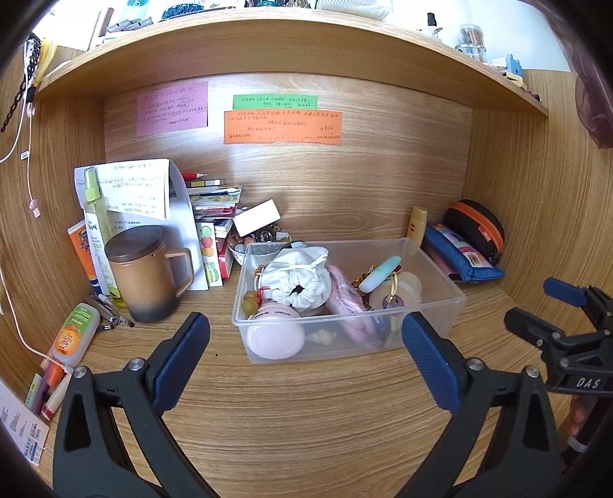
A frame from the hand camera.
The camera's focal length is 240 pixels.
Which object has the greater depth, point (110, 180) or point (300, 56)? point (300, 56)
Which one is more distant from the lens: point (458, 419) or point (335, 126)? point (335, 126)
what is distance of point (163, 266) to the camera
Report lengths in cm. 26.2 cm
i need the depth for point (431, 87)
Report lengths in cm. 31.1 cm
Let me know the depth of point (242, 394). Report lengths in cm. 19.8 cm
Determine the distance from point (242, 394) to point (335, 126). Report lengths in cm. 42.2 cm
